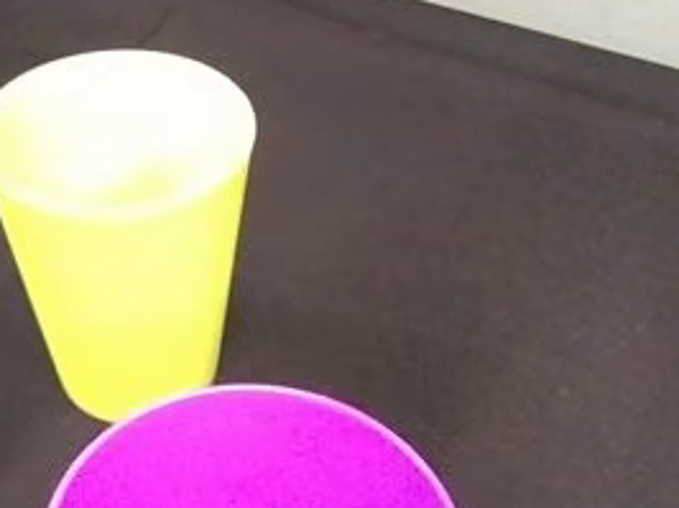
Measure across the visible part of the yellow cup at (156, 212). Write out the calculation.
Actual span ≈ 5.6 cm
Endpoints: (19, 265), (246, 179)
Span in the image = √((246 − 19)² + (265 − 179)²) = 243 px
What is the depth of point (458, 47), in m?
0.405
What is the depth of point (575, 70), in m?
0.391
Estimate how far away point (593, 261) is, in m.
0.315
